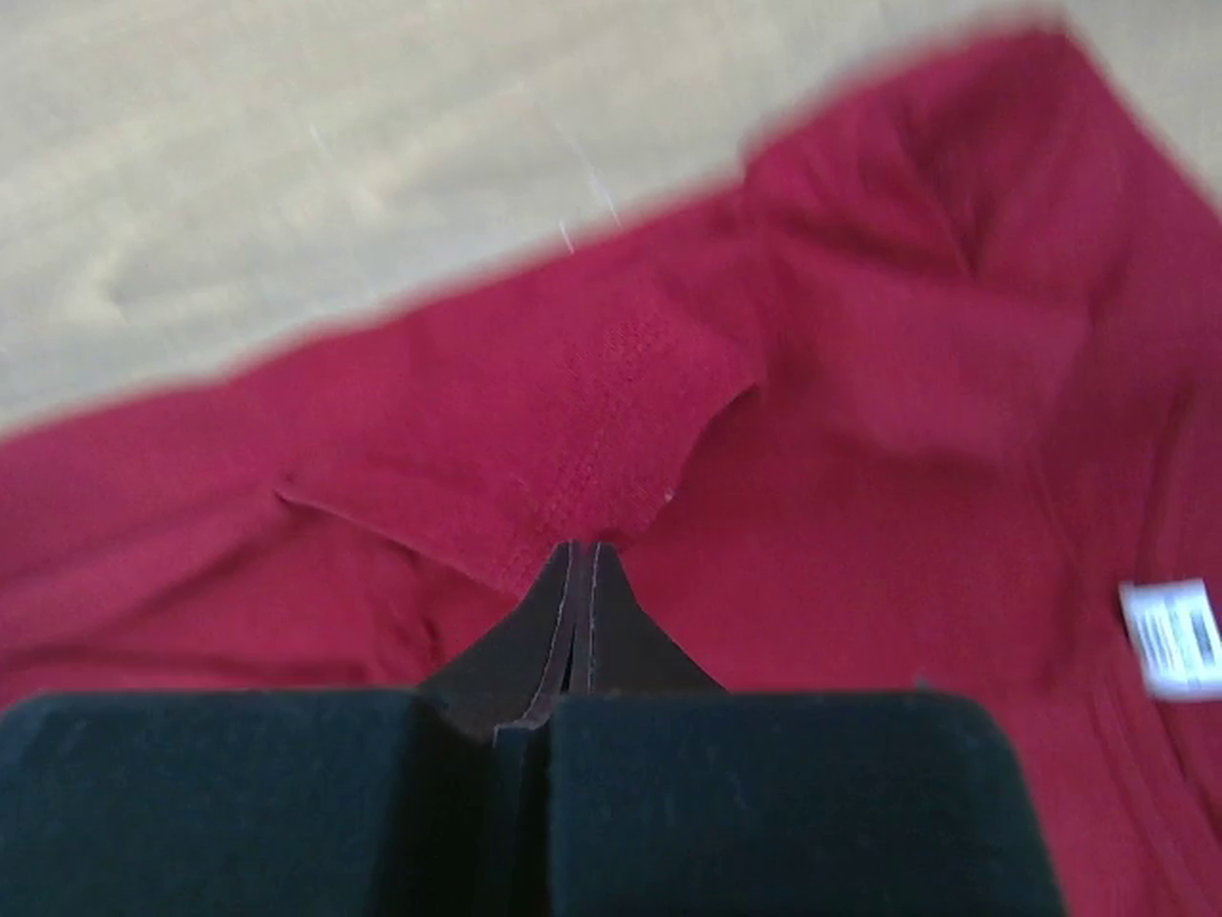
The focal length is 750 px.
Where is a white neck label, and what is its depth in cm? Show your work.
Position in the image: (1173, 629)
Edge pixels: (1169, 584), (1176, 700)
Size in pixels = √((1176 − 1169)² + (700 − 584)²) = 116 px
Real size ≈ 3.1 cm
Distance from the camera = focal length × real size / size in pixels = 750 × 3.1 / 116 = 20.0 cm
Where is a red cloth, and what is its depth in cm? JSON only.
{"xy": [881, 402], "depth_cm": 19.8}
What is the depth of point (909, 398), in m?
0.196
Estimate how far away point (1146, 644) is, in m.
0.196
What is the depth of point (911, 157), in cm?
19.0
